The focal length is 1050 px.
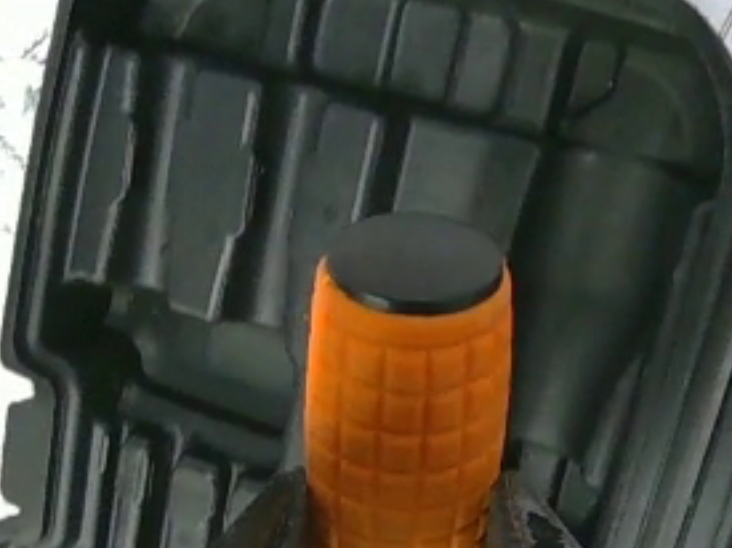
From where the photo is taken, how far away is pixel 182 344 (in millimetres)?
243

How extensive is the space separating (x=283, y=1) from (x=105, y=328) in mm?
86

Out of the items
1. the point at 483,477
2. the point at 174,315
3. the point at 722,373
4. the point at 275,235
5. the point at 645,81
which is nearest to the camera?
the point at 483,477

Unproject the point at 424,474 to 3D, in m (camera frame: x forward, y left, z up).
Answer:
(0.125, -0.007, -0.024)

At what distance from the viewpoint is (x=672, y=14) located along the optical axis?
0.566 feet

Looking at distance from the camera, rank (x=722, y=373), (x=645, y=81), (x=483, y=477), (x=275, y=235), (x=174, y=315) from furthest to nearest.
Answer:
1. (x=174, y=315)
2. (x=275, y=235)
3. (x=645, y=81)
4. (x=722, y=373)
5. (x=483, y=477)

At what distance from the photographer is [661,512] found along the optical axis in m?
0.18

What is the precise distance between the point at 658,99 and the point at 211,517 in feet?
0.43

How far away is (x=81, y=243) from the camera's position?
236 mm

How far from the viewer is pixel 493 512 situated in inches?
4.86

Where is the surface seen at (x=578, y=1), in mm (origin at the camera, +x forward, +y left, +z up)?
(182, -37, 47)

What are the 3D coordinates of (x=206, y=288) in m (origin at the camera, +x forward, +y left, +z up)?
(0.224, 0.034, -0.003)

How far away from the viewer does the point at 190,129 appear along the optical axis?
8.69 inches

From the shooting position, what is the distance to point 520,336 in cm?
20.9

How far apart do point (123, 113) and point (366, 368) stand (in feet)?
0.42

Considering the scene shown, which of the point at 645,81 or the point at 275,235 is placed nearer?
the point at 645,81

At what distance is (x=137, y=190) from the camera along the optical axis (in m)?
0.23

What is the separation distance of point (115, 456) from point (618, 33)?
0.15m

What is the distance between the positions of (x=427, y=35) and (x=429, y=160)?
0.03m

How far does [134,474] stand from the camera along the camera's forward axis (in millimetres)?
240

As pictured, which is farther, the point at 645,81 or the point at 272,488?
the point at 645,81

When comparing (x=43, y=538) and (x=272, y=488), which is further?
(x=43, y=538)

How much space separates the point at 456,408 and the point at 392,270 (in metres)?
0.02
